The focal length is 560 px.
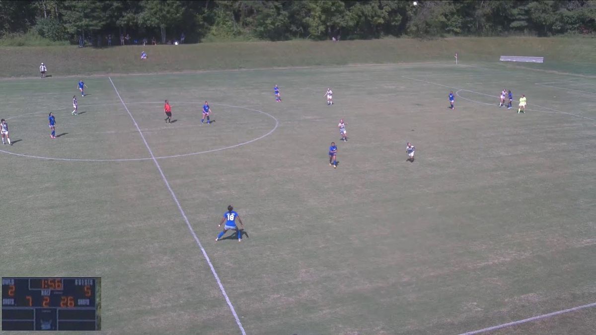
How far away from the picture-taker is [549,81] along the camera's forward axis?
5797 centimetres

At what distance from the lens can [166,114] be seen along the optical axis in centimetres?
3769

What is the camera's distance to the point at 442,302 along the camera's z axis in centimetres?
1541

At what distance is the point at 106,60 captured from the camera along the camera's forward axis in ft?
223

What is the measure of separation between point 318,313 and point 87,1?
6781cm

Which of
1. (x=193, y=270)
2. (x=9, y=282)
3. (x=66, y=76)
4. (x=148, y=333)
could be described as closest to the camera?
(x=9, y=282)

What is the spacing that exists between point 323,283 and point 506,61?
70.7m

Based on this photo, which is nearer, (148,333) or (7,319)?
(7,319)

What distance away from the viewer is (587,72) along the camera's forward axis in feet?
215

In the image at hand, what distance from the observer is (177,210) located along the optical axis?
72.3 feet

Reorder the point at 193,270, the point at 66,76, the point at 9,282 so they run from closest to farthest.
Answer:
the point at 9,282
the point at 193,270
the point at 66,76

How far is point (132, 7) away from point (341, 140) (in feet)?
179

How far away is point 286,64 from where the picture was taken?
244 ft

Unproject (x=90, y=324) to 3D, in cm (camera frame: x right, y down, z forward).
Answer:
(-302, 229, 819)

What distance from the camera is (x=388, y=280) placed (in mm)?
16578

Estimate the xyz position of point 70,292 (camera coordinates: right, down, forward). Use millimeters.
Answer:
(-3235, 1775, 8008)

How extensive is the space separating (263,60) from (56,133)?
43251 mm

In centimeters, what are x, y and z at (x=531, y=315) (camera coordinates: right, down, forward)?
(618, 392, 1490)

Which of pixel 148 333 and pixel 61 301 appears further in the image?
pixel 148 333

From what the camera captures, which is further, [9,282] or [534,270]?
[534,270]

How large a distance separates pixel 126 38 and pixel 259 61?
18.6 m

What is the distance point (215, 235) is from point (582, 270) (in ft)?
39.0

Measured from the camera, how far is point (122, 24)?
74938mm
